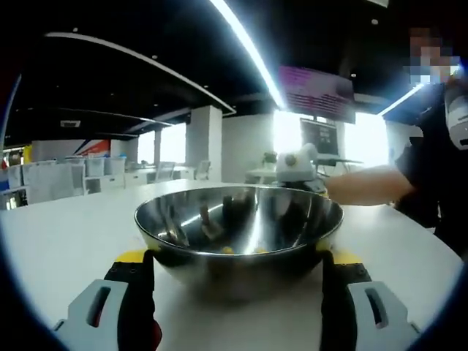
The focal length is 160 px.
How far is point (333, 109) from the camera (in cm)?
82.7
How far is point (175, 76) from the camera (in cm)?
247.6
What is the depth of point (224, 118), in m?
4.905
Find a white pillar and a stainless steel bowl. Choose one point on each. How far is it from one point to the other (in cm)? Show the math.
White pillar: pixel (203, 137), depth ~ 419.2 cm
Stainless steel bowl: pixel (238, 243), depth ~ 19.5 cm
Gap in the image plane ~ 159.4 cm
Depth gap = 419.2 - 19.5 = 399.7 cm
Straight-line distance = sqrt(gap in the image plane**2 + depth gap**2) = sqrt(159.4**2 + 399.7**2) = 430.3 cm
